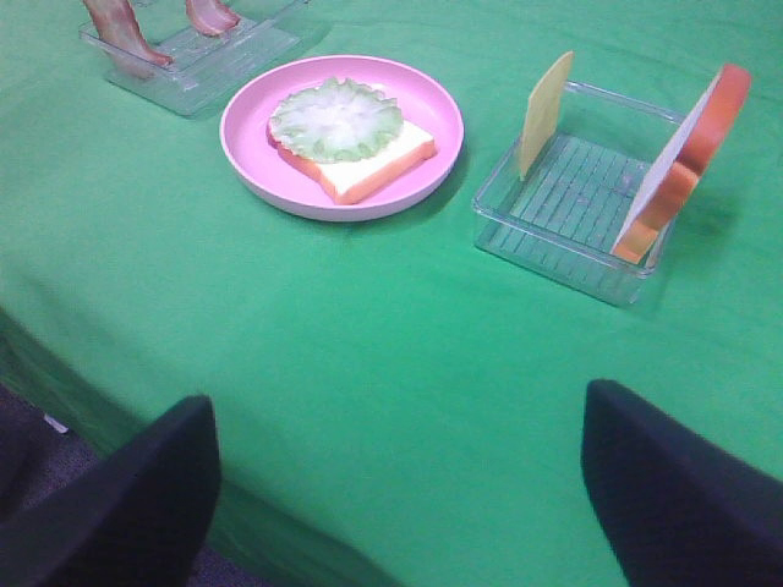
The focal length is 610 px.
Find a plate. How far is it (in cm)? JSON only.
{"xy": [425, 103], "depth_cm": 56.8}
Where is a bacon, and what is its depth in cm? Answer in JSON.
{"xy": [213, 23], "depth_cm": 63.5}
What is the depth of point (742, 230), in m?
0.49
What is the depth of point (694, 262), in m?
0.47
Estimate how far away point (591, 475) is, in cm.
11.7
